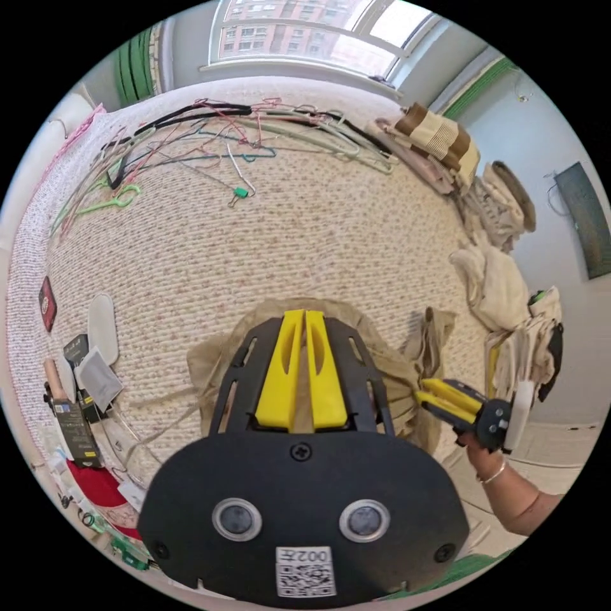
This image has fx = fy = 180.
Between pixel (245, 226) and pixel (399, 163), the one more in the foreground is pixel (245, 226).
As the crow flies, pixel (163, 386) to pixel (245, 226) is 31.3 cm.
Between pixel (374, 193) and pixel (399, 163), the distance is 25.1 cm.
Seen from the camera, pixel (209, 285) lies at a depth of 26.9 cm.
In camera coordinates, pixel (374, 193) has a depth of 38.2 cm.
From the lens, pixel (432, 261) is about 40.2 cm away.
The scene depth at pixel (174, 203) is 26.2 cm.
From where the picture was taken, pixel (163, 386) is about 21.8 cm away.
